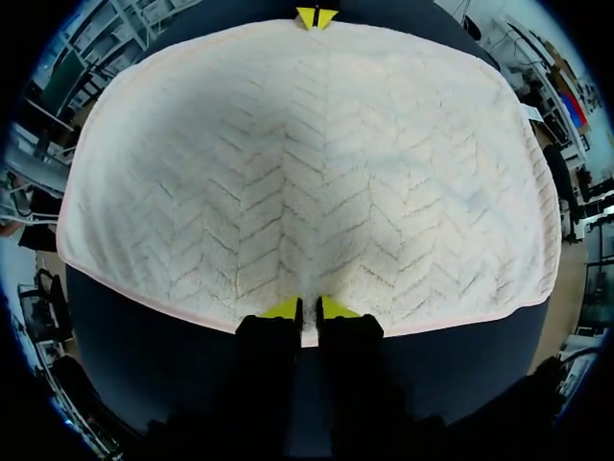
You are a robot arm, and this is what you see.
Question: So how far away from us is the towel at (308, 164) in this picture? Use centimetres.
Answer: ~12.0 centimetres

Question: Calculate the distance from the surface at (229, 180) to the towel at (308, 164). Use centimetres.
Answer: ~5.2 centimetres

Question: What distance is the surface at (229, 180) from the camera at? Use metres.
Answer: ~0.121 metres

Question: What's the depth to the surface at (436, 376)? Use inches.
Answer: ~4.0 inches

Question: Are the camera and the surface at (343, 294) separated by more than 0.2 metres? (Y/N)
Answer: N

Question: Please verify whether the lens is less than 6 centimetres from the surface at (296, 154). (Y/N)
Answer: N

